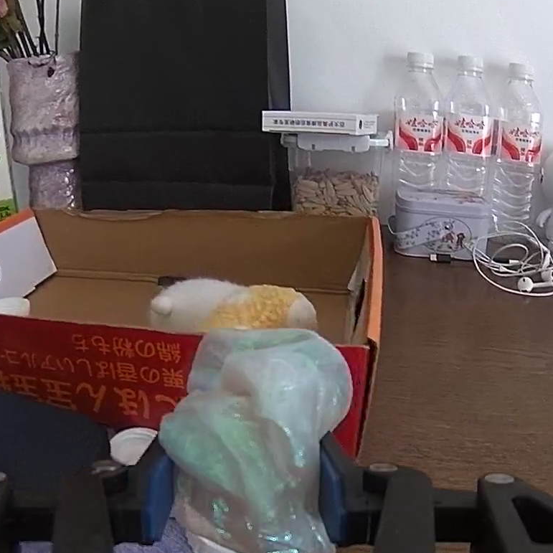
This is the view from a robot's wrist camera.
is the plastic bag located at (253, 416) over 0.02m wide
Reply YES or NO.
YES.

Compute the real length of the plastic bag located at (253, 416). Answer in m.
0.056m.

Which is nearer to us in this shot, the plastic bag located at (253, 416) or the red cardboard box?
The plastic bag.

